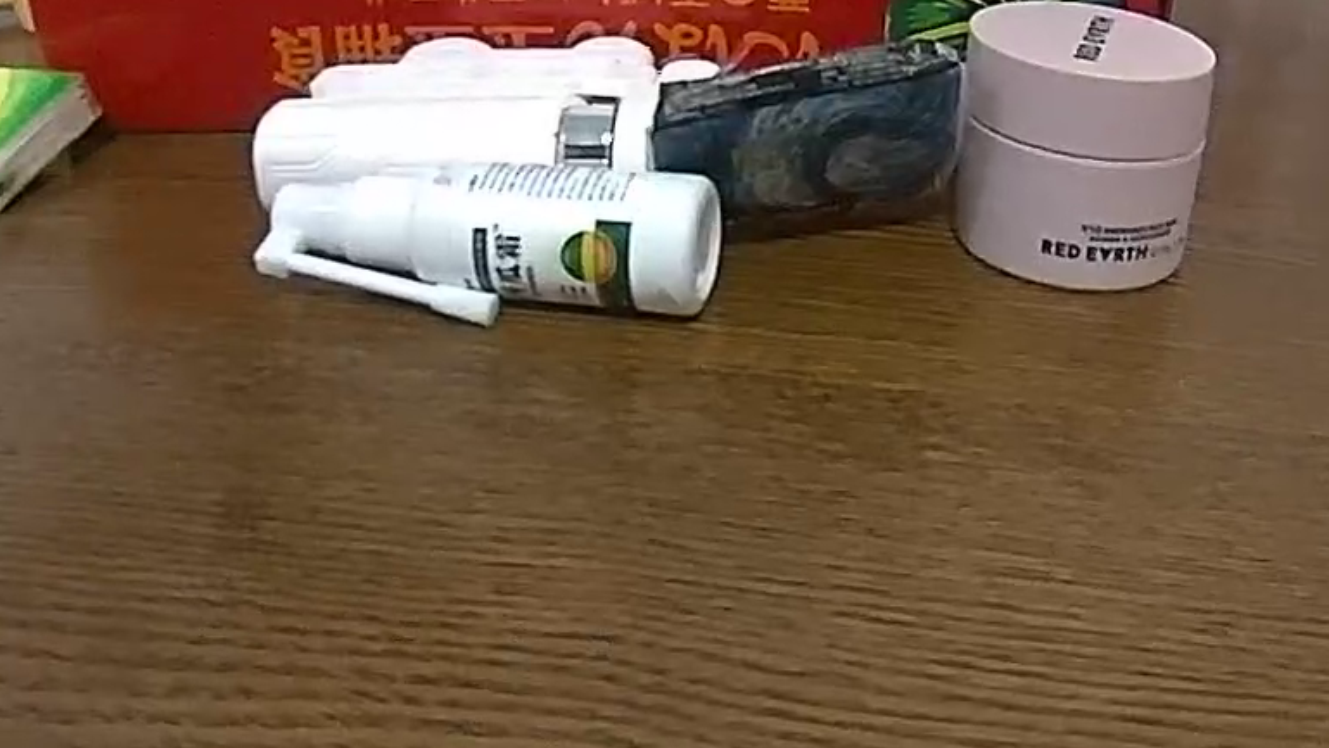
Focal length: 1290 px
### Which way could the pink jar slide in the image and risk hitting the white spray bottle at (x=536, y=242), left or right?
left

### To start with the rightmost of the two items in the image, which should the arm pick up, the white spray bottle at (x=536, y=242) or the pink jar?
the pink jar

